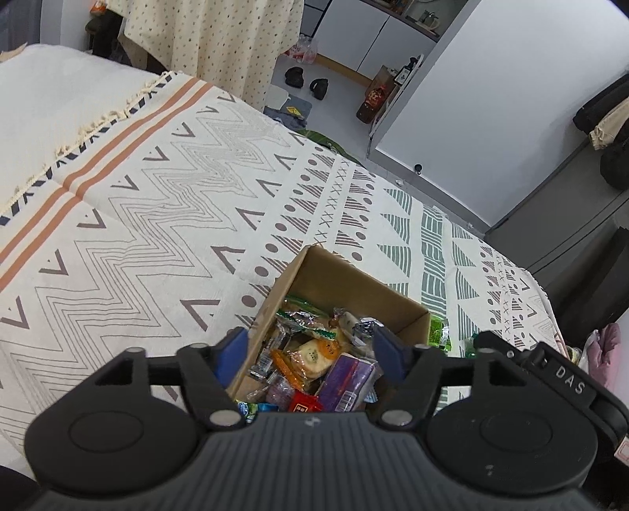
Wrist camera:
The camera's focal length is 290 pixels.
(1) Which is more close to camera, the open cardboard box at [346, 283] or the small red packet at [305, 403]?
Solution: the small red packet
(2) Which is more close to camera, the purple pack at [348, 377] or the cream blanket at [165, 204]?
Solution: the purple pack
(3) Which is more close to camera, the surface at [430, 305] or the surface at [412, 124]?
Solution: the surface at [430, 305]
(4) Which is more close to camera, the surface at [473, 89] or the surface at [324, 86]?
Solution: the surface at [473, 89]
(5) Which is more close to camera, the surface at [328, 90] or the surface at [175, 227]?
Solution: the surface at [175, 227]
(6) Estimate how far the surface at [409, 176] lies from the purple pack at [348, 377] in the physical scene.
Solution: approx. 144.6 cm
